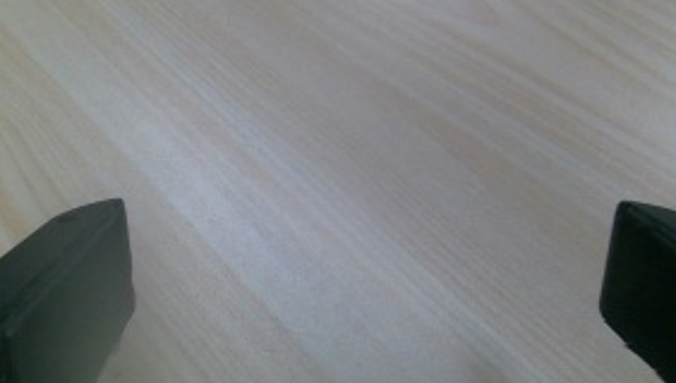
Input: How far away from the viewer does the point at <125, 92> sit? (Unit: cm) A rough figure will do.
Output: That's 18 centimeters.
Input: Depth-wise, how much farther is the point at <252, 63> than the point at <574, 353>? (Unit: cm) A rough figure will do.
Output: by 5 centimeters
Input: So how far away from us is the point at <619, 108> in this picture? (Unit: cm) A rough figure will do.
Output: Roughly 17 centimeters from the viewpoint.
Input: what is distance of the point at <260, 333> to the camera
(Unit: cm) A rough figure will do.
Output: I'd estimate 14 centimeters.
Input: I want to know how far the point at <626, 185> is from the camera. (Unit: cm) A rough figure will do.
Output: Somewhere near 16 centimeters.
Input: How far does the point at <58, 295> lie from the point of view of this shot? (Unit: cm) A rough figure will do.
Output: 7 centimeters, roughly.
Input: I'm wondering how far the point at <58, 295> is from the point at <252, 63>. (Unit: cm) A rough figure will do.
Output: ~13 centimeters
